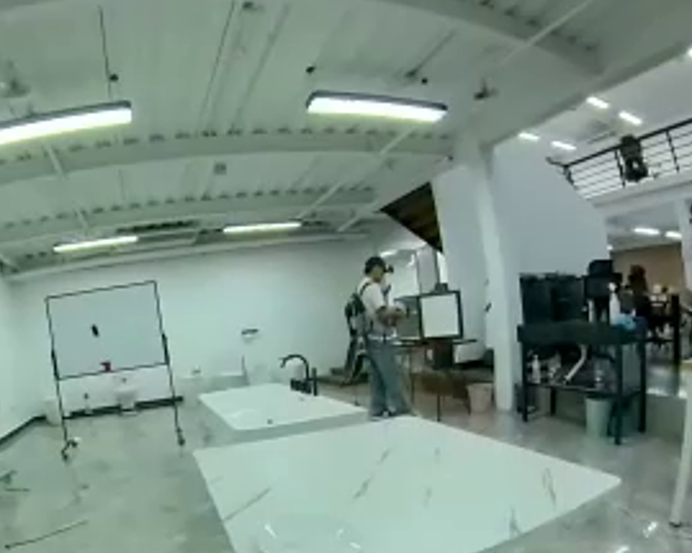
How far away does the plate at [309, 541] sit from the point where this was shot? 19.7 inches
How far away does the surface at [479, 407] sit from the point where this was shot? 172.1 inches
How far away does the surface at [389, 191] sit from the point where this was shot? 242.5 inches
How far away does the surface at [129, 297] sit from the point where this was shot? 145.4 inches
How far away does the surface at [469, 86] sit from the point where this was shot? 150.9 inches
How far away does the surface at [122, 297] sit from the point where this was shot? 143.9 inches
